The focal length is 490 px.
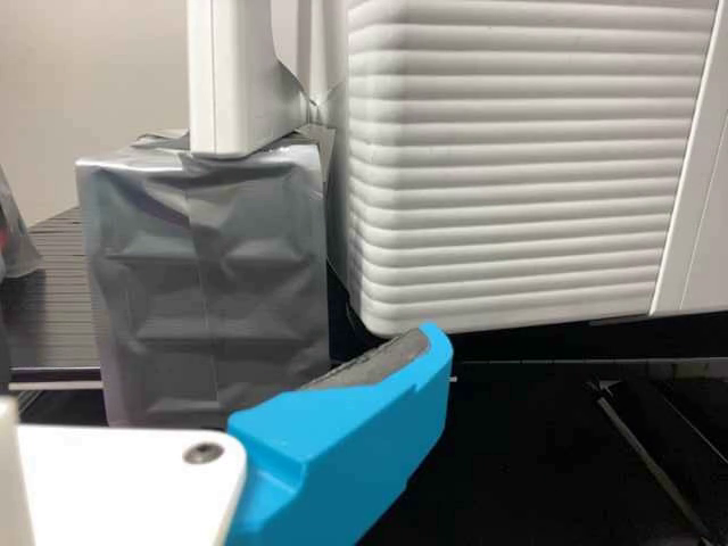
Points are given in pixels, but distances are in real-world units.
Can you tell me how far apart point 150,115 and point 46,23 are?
197 millimetres

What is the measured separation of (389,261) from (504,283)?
5.3cm

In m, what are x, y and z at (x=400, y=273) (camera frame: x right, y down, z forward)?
(0.016, 0.000, 0.211)

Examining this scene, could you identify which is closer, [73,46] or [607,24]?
[607,24]

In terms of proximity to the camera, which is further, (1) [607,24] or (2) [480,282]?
(2) [480,282]

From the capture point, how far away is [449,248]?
0.686 feet

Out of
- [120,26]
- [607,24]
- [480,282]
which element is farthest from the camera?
[120,26]

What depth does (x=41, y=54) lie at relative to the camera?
31.48 inches

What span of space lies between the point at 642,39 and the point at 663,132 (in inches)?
1.51

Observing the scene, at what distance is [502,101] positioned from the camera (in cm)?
18.8

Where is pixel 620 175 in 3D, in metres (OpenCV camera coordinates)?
(0.106, -0.041, 0.207)

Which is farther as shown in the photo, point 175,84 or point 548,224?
point 175,84

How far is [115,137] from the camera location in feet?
2.775

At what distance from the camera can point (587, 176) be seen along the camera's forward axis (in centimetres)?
20.5

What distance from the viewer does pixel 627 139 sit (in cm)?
20.1

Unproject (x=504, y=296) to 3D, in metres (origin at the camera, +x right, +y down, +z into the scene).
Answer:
(0.063, 0.010, 0.222)

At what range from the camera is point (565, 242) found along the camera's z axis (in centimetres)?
21.5

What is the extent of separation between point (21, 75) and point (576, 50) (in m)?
0.922

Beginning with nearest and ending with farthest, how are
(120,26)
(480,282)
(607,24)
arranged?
(607,24) → (480,282) → (120,26)

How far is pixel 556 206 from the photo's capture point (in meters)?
0.208

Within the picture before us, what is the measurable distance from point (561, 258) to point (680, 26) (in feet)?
0.315

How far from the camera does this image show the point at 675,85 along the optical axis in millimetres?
195

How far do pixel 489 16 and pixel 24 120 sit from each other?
0.914 metres
